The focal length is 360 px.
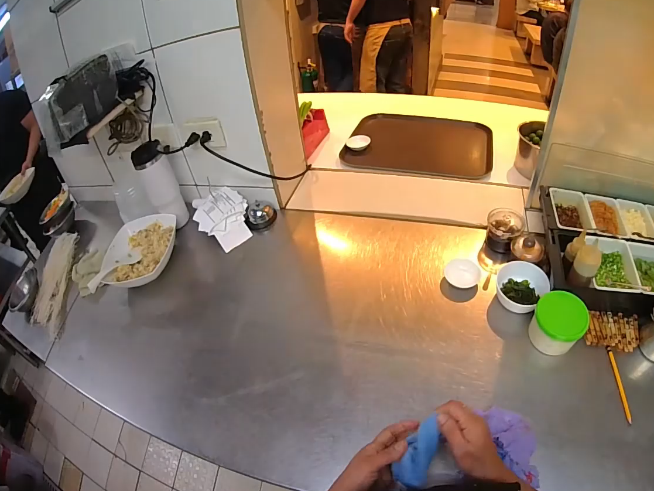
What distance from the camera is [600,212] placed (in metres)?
0.642

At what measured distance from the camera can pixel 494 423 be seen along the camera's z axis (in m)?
0.453

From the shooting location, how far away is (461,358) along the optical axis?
22.40 inches

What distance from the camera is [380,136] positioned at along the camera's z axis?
111.2 centimetres

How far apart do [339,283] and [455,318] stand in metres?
0.240

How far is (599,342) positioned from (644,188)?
0.428 metres

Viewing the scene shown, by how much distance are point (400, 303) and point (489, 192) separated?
0.410 meters

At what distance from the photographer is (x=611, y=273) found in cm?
55.3

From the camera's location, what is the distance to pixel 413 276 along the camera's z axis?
70.1 cm

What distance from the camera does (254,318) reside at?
0.700 metres

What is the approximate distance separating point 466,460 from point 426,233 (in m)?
0.519

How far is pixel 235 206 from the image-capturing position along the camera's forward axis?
0.873 m

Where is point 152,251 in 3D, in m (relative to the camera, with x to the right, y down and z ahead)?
(-0.450, 0.011, 0.838)

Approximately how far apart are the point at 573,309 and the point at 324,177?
705 mm

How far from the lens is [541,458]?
0.412 metres

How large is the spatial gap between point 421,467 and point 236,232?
66.1cm

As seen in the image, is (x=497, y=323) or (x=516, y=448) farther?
(x=497, y=323)

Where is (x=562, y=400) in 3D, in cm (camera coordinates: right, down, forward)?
(37.7, 26.5, 46.2)

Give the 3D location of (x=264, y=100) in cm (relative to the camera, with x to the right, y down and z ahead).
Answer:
(-15.0, -30.8, 72.9)
